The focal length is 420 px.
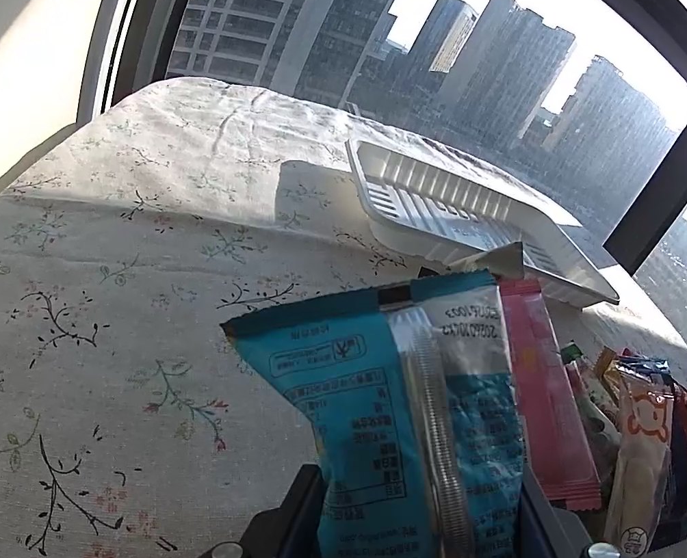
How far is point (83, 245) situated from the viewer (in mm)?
211

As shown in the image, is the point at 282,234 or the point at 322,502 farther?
the point at 282,234

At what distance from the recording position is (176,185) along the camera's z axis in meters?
0.30

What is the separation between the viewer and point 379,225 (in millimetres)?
304

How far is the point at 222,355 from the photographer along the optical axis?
181 mm

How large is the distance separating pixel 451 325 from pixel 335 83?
2.305 feet

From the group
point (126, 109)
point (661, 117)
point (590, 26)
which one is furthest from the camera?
point (661, 117)

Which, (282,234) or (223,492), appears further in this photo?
(282,234)

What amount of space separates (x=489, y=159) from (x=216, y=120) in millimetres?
564

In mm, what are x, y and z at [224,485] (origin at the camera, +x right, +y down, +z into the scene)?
(-45, 69, 131)

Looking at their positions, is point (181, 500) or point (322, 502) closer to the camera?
point (322, 502)

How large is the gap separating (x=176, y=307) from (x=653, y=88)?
101.5cm

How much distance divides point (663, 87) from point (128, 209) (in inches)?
40.60

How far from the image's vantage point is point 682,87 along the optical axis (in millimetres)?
677

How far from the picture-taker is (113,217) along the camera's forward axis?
0.24m

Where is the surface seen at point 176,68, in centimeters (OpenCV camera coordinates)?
(-30.7, -38.5, 64.5)

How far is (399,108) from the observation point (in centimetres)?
73.6

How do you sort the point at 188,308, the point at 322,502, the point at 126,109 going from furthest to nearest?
1. the point at 126,109
2. the point at 188,308
3. the point at 322,502

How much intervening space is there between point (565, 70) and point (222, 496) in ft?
2.92

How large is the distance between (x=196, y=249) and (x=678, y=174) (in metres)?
1.03

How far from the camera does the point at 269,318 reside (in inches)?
4.23

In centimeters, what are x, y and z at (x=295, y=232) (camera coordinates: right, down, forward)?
(-3.4, -3.3, 28.9)

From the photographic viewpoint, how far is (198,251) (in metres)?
0.24
